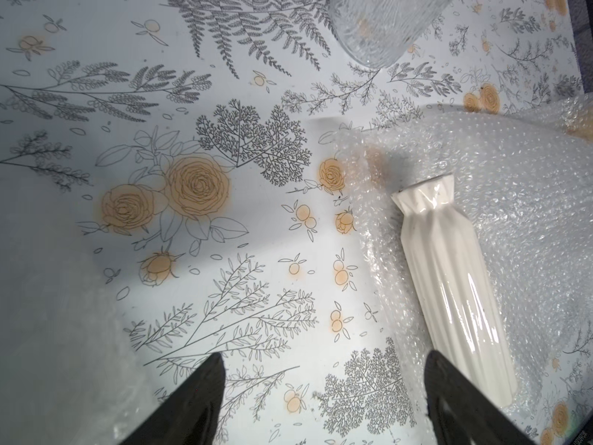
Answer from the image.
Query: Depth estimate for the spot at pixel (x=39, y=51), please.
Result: 157 millimetres
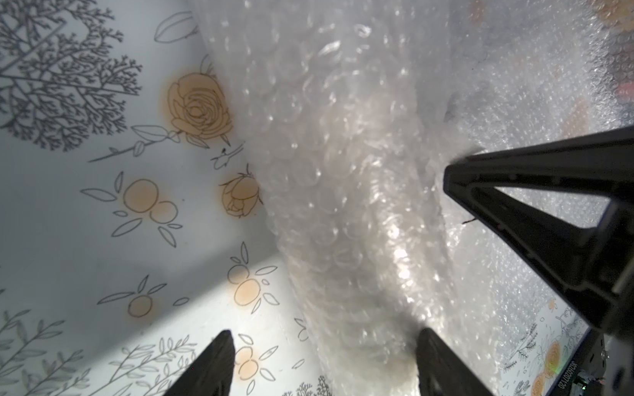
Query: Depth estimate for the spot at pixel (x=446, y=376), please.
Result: 73 millimetres
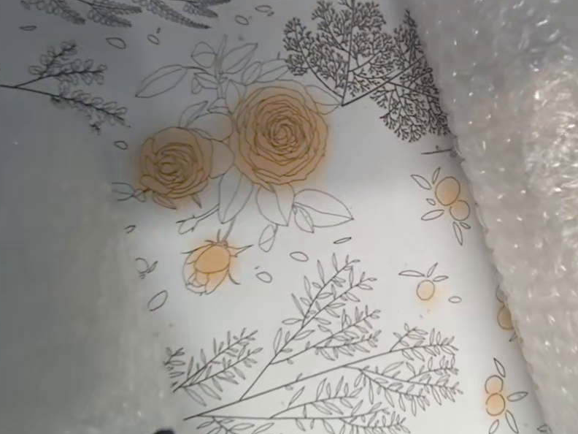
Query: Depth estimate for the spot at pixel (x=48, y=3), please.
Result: 197 millimetres
